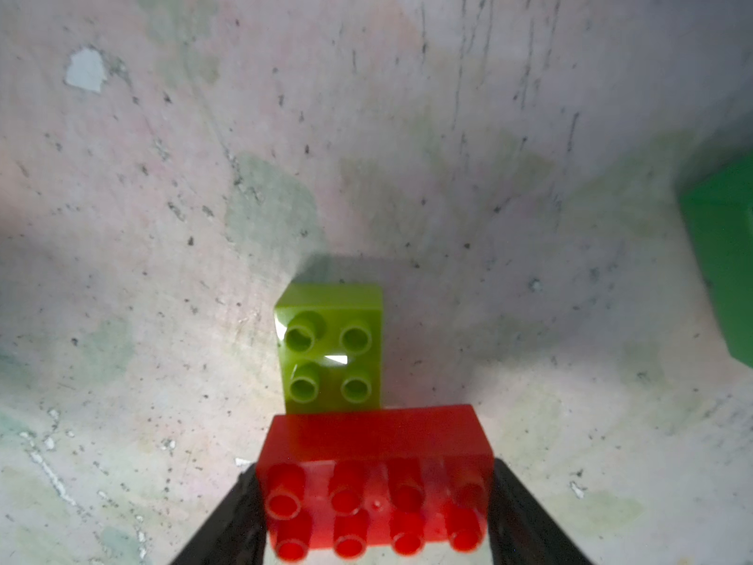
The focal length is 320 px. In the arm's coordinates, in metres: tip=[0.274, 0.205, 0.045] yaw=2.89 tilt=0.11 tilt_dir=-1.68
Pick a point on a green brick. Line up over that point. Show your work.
Green brick: at (327, 316)
Where the gripper would land: (370, 473)
Offset right in the picture ≈ -0.012 m
Offset up in the picture ≈ 0.046 m
Picture right, in the arm's axes = (cos(yaw), sin(yaw)) = (cos(2.89), sin(2.89)) = (-0.969, 0.249)
Picture up, in the arm's axes = (-sin(yaw), cos(yaw)) = (-0.249, -0.969)
Move = offset right × picture right + offset up × picture up = -0.012 × (-0.969, 0.249) + 0.046 × (-0.249, -0.969) = (0.000, -0.048) m
Target = tip + move = (0.274, 0.205) + (0.000, -0.048) = (0.274, 0.157) m
Length of the move = √(0.000² + (-0.048)²) = 0.048 m
Lined up before the move (within 0.02 m)? 0.048 ≥ 0.02, so no
